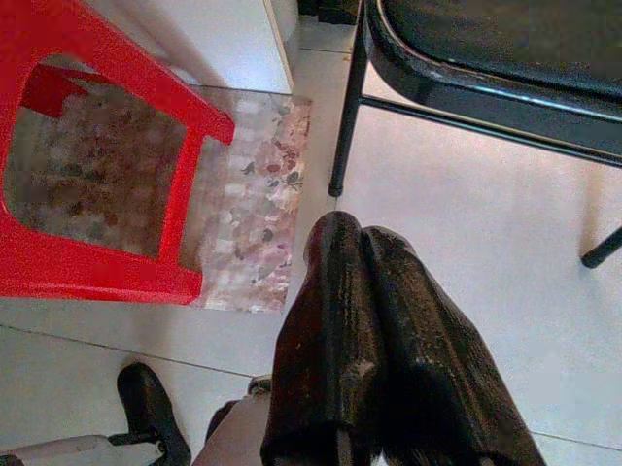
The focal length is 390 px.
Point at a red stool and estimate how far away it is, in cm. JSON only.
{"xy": [42, 266], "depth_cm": 33.6}
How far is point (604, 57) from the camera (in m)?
0.221
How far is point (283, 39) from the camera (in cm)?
52.1
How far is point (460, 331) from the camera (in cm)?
6.3
